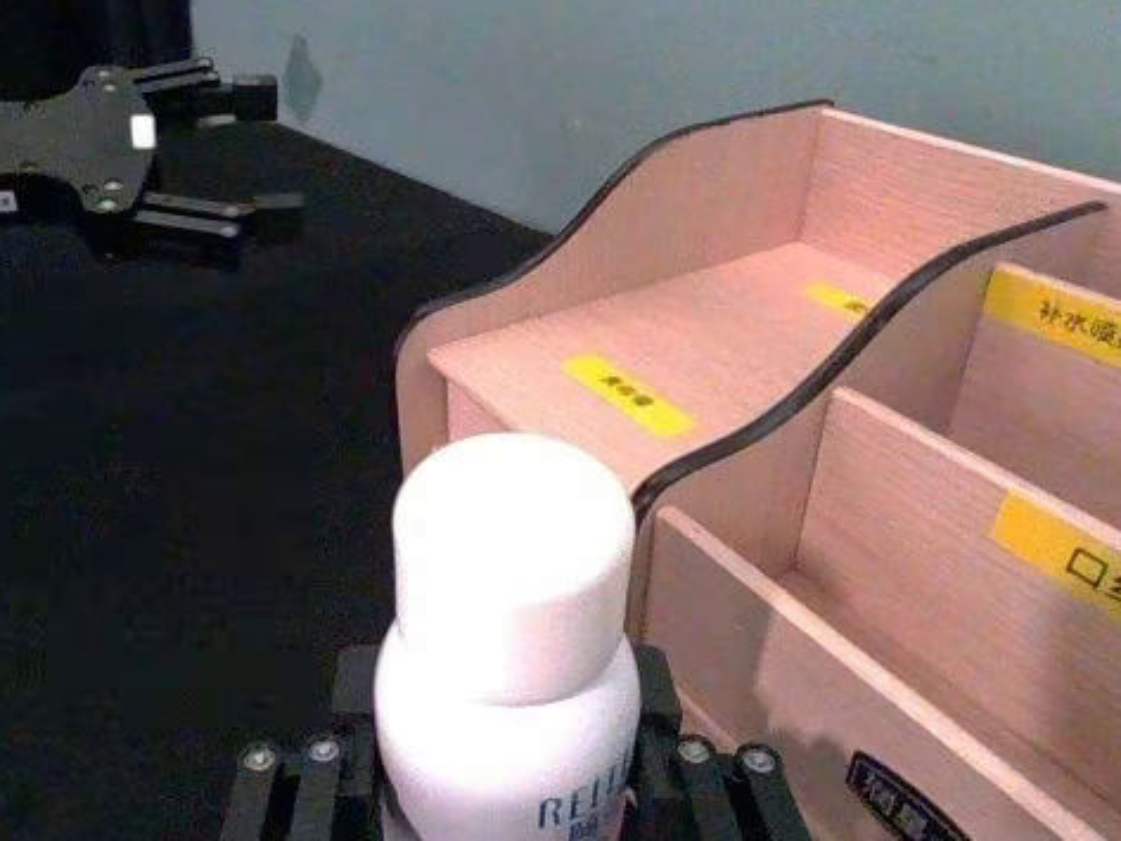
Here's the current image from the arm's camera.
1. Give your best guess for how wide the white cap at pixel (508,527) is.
31 mm.
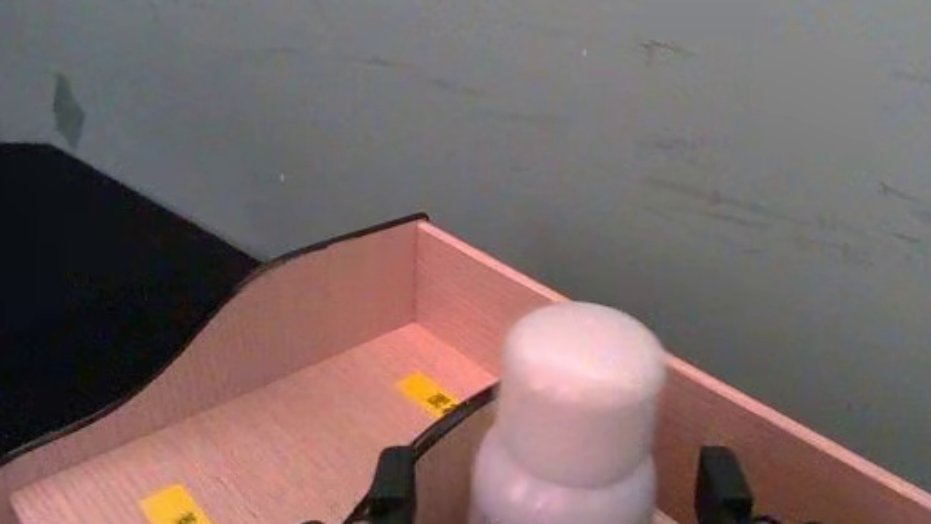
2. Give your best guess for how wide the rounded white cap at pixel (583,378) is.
33 mm.
